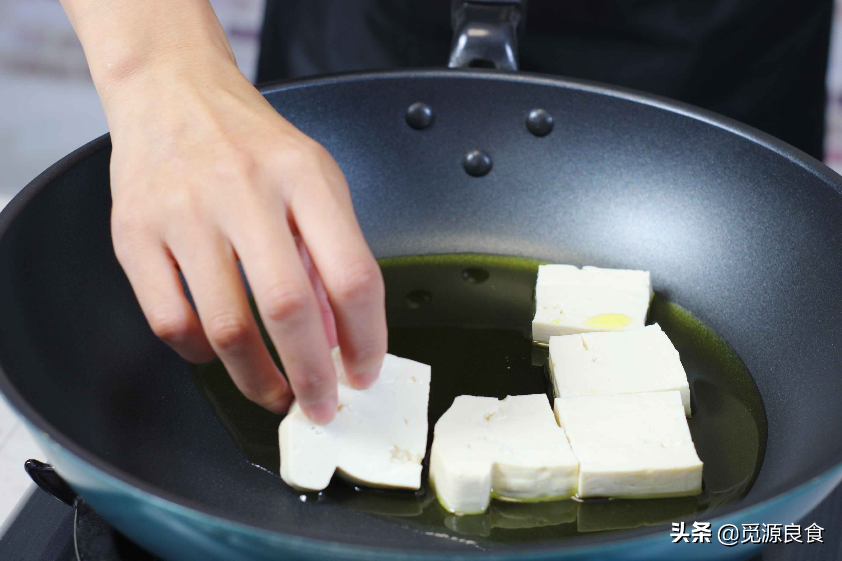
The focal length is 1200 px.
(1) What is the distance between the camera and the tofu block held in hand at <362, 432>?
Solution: 45.4 cm
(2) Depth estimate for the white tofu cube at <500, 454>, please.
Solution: 45.0 cm
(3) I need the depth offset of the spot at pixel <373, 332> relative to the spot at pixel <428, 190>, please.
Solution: -20.4 cm
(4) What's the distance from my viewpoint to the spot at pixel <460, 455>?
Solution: 44.7 cm
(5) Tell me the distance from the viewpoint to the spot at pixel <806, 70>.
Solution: 68.0 cm
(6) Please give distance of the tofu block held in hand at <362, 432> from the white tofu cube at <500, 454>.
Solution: 5.3 cm
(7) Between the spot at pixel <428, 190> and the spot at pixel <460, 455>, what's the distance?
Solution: 19.8 cm
